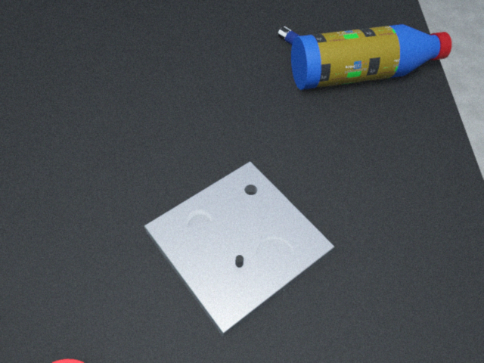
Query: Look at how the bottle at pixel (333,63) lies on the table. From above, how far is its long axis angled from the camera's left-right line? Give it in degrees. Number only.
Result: 12
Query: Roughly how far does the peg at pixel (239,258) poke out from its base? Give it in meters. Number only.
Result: 0.01
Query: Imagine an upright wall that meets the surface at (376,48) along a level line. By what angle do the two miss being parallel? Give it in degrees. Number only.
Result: 52
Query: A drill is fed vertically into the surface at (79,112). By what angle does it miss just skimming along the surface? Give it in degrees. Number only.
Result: 90
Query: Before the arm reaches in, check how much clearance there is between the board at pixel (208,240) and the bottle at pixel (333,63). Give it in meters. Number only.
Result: 0.11
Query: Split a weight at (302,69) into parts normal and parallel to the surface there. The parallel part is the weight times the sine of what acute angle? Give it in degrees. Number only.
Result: 90
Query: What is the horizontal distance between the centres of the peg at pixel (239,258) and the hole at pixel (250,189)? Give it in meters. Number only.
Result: 0.07
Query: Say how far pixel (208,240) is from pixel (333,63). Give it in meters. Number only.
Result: 0.23
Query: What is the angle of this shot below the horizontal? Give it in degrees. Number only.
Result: 55
